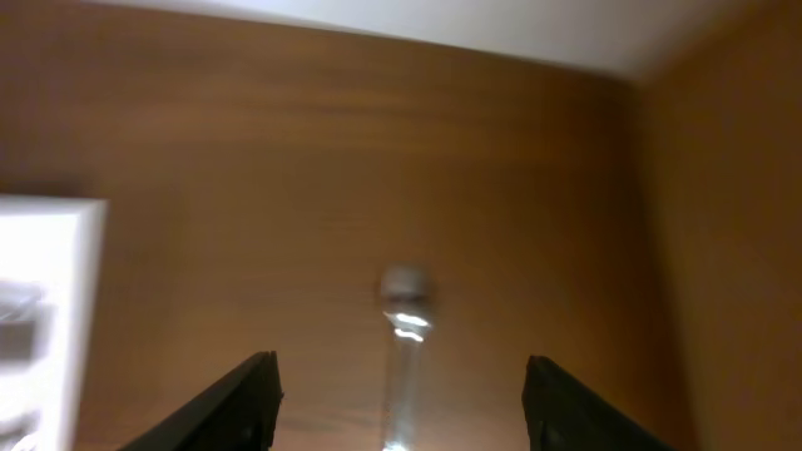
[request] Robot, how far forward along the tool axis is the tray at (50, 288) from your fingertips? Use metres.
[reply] 0.172
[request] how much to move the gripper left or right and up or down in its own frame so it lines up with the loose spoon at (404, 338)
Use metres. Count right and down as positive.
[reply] [0.005, 0.197]
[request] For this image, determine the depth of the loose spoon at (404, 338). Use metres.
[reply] 0.400
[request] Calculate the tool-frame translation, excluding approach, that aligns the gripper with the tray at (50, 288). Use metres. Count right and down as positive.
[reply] [-0.252, 0.092]
